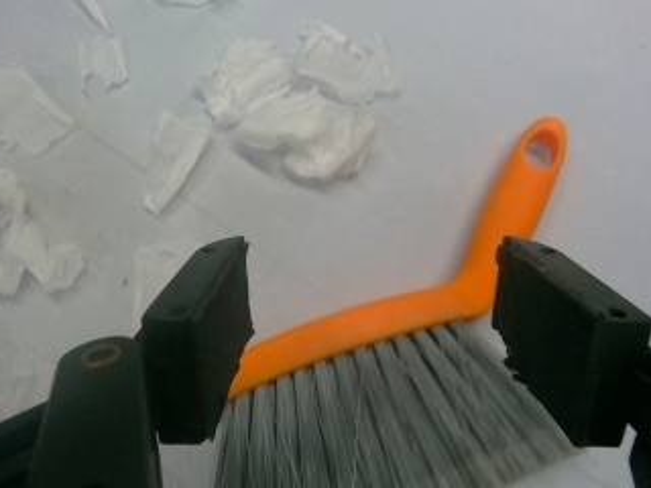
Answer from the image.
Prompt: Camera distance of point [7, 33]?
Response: 10.4 inches, roughly.

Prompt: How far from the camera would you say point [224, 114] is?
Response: The depth is 9.1 inches.

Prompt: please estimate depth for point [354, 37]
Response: Approximately 10.0 inches.

